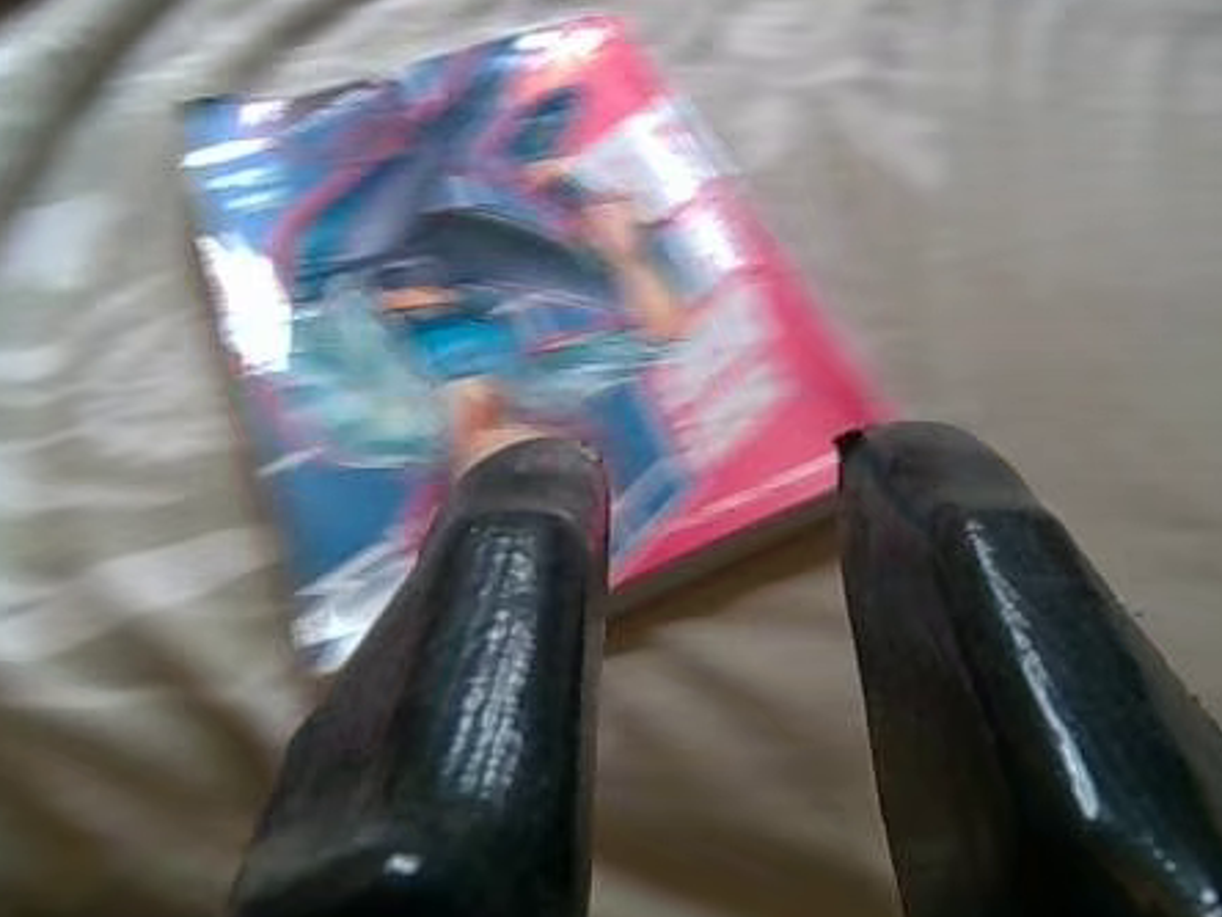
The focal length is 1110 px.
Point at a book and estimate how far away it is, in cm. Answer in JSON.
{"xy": [477, 249], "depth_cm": 31.4}
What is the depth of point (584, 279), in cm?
30.6
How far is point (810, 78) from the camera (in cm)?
36.2
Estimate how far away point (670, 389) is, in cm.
28.4
